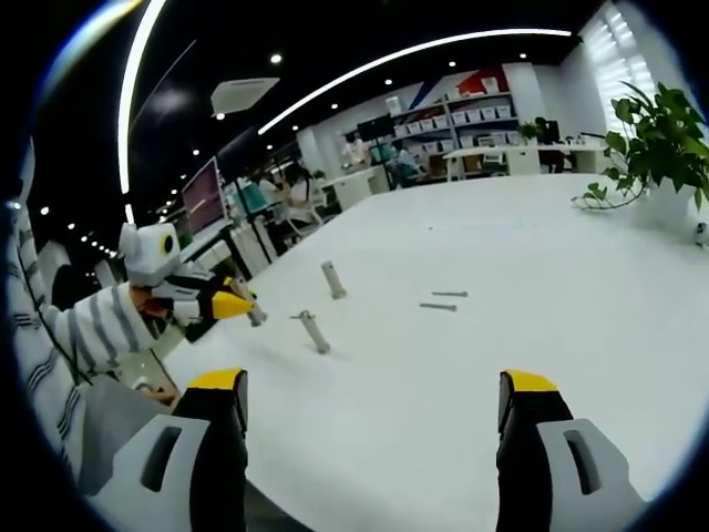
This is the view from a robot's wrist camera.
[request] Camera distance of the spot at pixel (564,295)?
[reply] That's 0.223m.
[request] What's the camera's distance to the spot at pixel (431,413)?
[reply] The depth is 0.175m.
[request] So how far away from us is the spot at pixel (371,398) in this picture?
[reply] The depth is 0.210m.
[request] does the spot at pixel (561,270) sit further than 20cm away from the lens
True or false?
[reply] true
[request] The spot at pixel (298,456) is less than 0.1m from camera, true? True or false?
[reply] false
